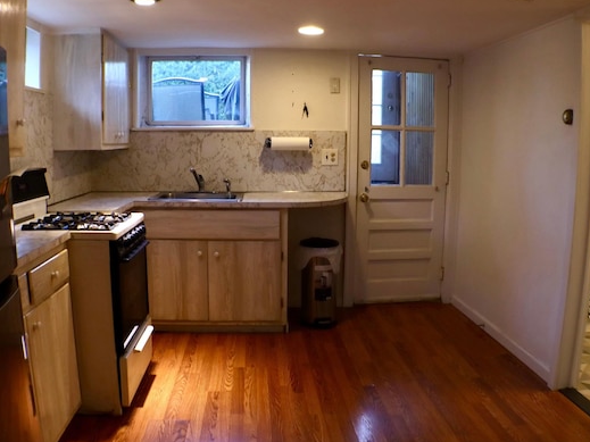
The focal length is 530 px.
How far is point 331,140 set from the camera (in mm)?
4037

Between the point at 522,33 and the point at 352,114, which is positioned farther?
the point at 352,114

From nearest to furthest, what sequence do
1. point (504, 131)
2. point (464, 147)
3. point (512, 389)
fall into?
1. point (512, 389)
2. point (504, 131)
3. point (464, 147)

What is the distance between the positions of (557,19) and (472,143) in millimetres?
1213

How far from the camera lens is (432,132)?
416cm

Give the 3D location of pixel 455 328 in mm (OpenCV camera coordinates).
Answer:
(1135, 765, 3746)

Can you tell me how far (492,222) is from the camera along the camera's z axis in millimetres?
3594

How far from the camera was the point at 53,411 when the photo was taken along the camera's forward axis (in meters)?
2.14

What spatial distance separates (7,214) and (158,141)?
8.65 ft

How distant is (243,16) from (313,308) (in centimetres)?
198

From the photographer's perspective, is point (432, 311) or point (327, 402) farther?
point (432, 311)

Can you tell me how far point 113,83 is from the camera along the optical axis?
3.41 m

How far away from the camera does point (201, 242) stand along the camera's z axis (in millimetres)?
3475

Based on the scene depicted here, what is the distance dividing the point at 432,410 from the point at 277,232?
1.45m

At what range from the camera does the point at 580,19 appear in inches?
103

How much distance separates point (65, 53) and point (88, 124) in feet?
1.45

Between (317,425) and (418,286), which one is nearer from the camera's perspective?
(317,425)

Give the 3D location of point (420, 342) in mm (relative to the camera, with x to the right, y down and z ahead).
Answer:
(826, 803, 3492)

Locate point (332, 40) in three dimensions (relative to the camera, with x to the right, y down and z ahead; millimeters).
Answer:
(250, -1203, 3502)

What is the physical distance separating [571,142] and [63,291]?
2.57 meters

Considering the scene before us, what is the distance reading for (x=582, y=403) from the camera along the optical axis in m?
2.71

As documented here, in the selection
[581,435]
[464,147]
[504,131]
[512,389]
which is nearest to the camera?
[581,435]

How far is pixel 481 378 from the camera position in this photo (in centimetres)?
297
